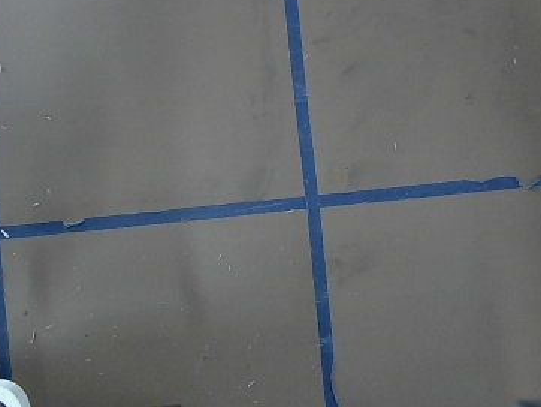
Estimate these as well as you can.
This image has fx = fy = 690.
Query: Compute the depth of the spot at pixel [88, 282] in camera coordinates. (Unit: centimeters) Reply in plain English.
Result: The spot at pixel [88, 282] lies at roughly 52.5 centimeters from the camera.
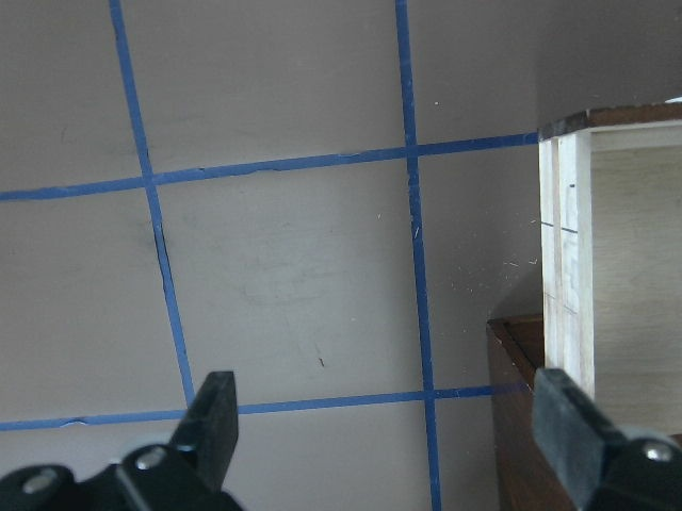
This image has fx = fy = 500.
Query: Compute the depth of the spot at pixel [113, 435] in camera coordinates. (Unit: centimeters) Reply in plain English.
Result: The spot at pixel [113, 435] lies at roughly 51.7 centimeters from the camera.
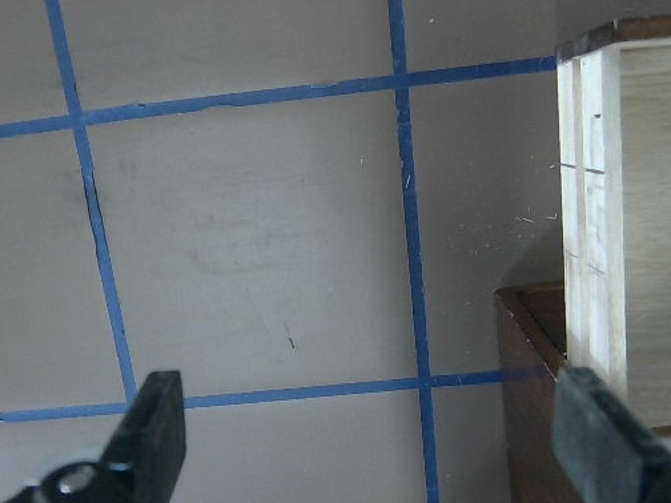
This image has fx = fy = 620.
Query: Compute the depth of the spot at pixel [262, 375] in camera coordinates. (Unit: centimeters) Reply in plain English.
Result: The spot at pixel [262, 375] lies at roughly 50.7 centimeters from the camera.
